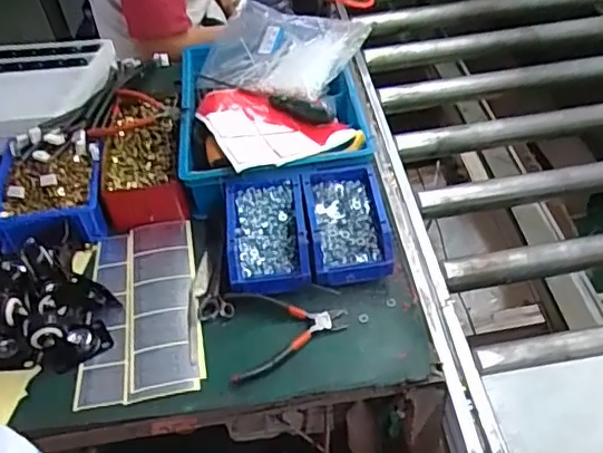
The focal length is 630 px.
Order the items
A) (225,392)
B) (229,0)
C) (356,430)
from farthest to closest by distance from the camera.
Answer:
(229,0), (356,430), (225,392)

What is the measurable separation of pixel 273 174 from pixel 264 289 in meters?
0.170

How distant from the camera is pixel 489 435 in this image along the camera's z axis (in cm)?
67.8

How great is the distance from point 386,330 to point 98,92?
1.974 ft

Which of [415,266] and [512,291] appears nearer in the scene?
[415,266]

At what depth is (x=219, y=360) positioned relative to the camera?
75.6 cm

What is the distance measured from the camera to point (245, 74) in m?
1.057

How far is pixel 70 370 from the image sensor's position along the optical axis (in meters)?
0.755

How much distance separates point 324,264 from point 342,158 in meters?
0.169

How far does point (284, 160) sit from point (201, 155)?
136 mm

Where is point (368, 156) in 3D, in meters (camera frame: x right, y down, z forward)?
(0.094, -0.098, 0.881)

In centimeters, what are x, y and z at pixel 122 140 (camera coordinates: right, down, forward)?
(-27.8, -13.4, 99.7)

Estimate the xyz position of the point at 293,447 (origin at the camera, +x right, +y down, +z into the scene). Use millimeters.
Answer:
(-13, 387, 1104)

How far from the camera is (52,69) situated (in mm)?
1142

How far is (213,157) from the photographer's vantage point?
2.981 ft

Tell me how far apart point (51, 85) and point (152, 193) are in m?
0.343

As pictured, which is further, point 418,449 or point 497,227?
point 497,227

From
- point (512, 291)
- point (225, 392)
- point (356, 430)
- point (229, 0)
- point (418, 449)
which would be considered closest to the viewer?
point (225, 392)

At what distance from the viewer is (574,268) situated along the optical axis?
2.851 ft

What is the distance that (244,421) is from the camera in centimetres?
112.9

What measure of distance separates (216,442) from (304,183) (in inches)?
20.74

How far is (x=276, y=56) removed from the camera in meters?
1.057

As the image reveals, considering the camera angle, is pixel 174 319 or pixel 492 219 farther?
pixel 492 219
